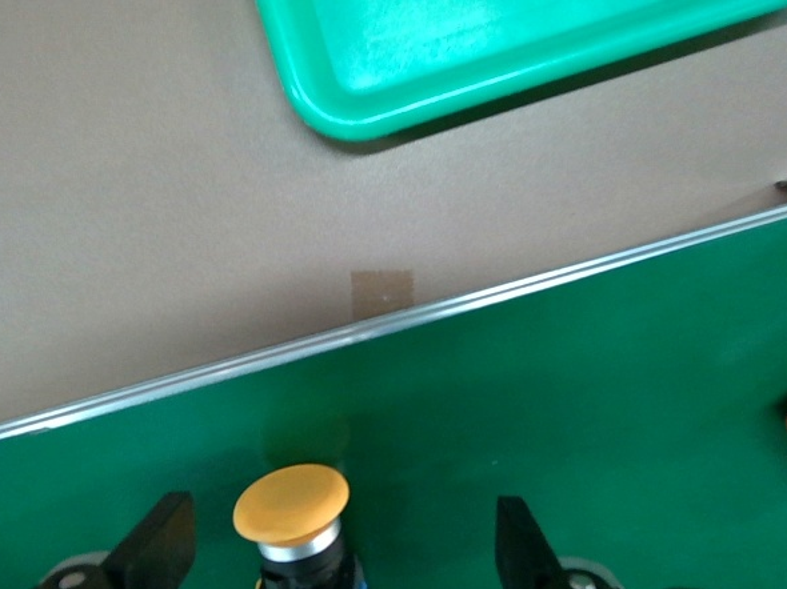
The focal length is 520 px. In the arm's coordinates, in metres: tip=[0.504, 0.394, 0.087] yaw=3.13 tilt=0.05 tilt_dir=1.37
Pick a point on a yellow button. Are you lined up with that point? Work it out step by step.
Yellow button: pixel (287, 507)
Going straight down, the gripper lands at: (352, 488)
Gap right in the image ≈ -0.022 m
Gap up in the image ≈ -0.002 m
Image right, in the arm's axes = (cos(yaw), sin(yaw)) = (cos(3.13), sin(3.13)) = (-1.000, 0.012)
Image up, in the arm's axes = (-sin(yaw), cos(yaw)) = (-0.012, -1.000)
Move = gap right · image right + gap up · image up = -0.022 · (-1.000, 0.012) + (-0.002) · (-0.012, -1.000) = (0.022, 0.002) m
Target = tip + move = (0.504, 0.394) + (0.022, 0.002) = (0.526, 0.396) m
Length of the move = √(0.022² + 0.002²) = 0.022 m
Lined up (within 0.02 m)? 0.022 ≥ 0.02, so no
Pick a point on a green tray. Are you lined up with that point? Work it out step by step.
Green tray: pixel (370, 67)
Going straight down, the gripper lands at: (352, 488)
Gap right in the image ≈ 0.005 m
Gap up in the image ≈ 0.160 m
Image right, in the arm's axes = (cos(yaw), sin(yaw)) = (cos(3.13), sin(3.13)) = (-1.000, 0.012)
Image up, in the arm's axes = (-sin(yaw), cos(yaw)) = (-0.012, -1.000)
Move = gap right · image right + gap up · image up = 0.005 · (-1.000, 0.012) + 0.160 · (-0.012, -1.000) = (-0.007, -0.160) m
Target = tip + move = (0.504, 0.394) + (-0.007, -0.160) = (0.497, 0.234) m
Length of the move = √((-0.007)² + (-0.160)²) = 0.160 m
Lined up (within 0.02 m)? 0.160 ≥ 0.02, so no
